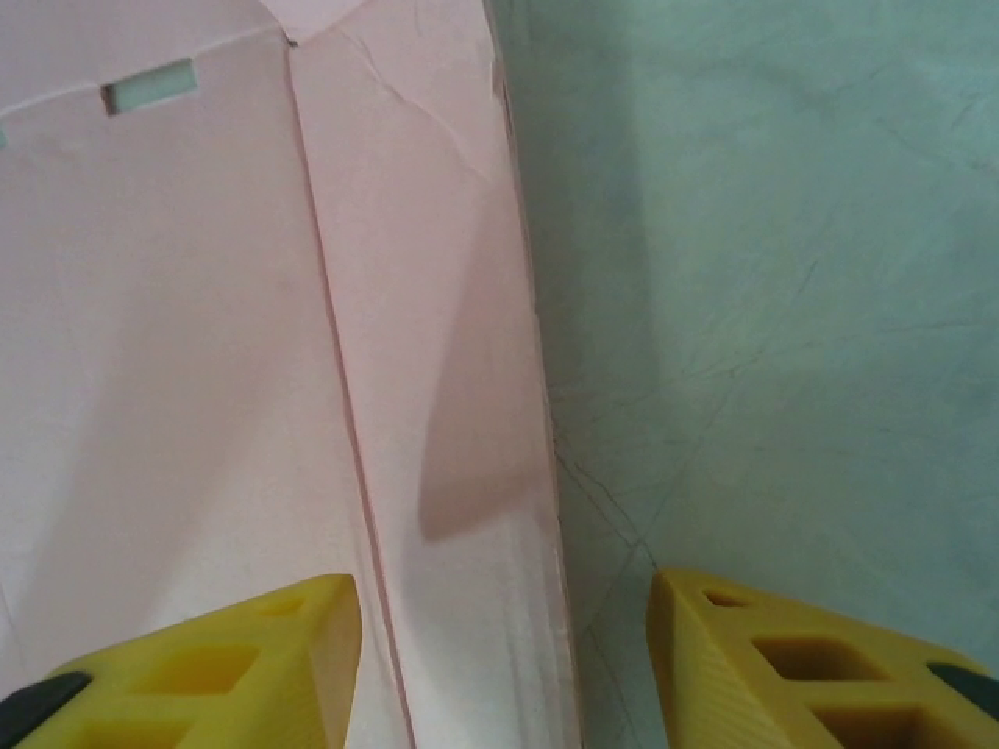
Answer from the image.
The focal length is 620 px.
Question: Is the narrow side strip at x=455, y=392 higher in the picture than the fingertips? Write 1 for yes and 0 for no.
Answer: 1

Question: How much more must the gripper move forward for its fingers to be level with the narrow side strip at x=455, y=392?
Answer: 1.8 centimetres

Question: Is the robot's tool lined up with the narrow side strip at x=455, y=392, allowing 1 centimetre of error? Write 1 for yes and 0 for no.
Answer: 0

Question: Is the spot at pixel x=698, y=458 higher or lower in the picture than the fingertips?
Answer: higher

